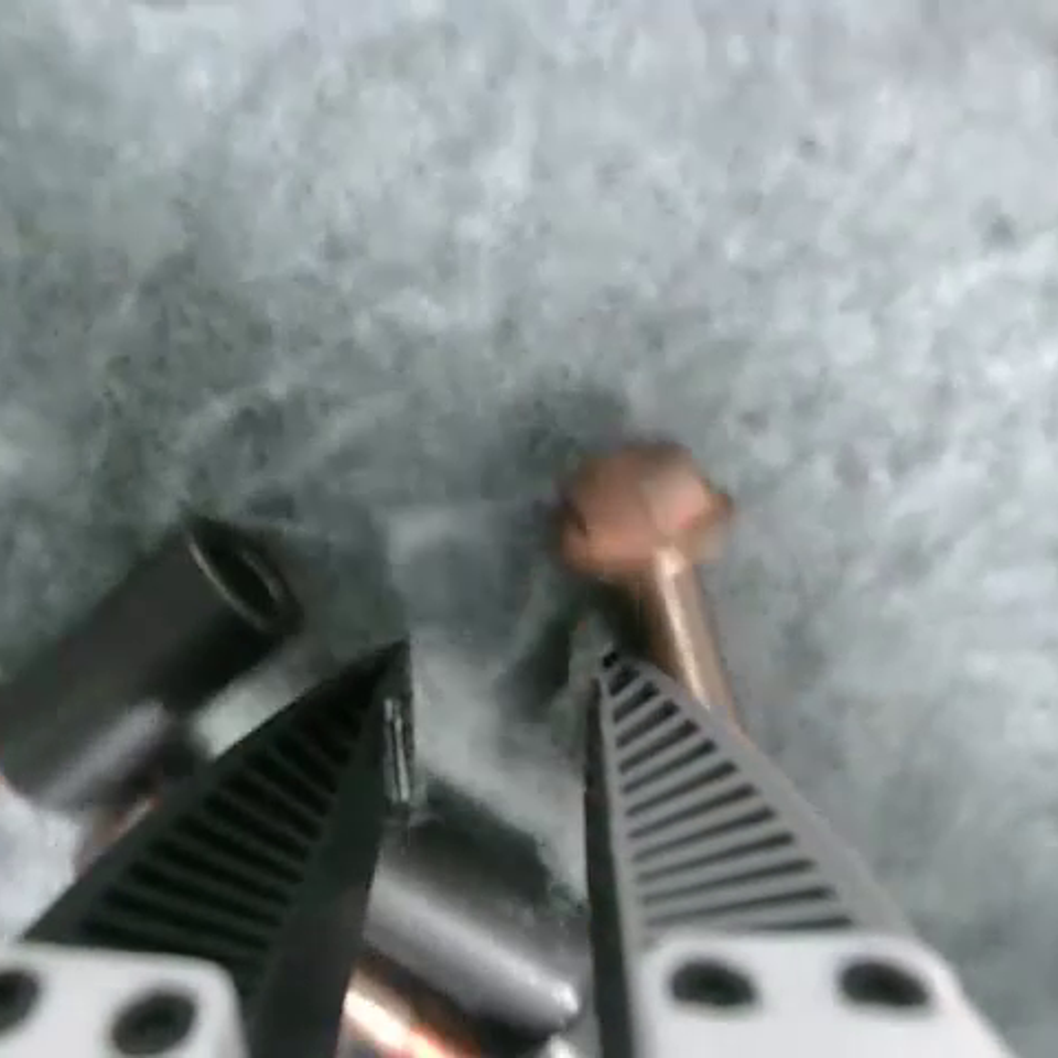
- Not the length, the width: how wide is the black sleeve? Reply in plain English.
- I'd put it at 0.015 m.
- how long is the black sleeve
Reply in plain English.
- Best guess, 0.038 m.
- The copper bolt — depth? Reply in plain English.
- It's about 0.109 m away.
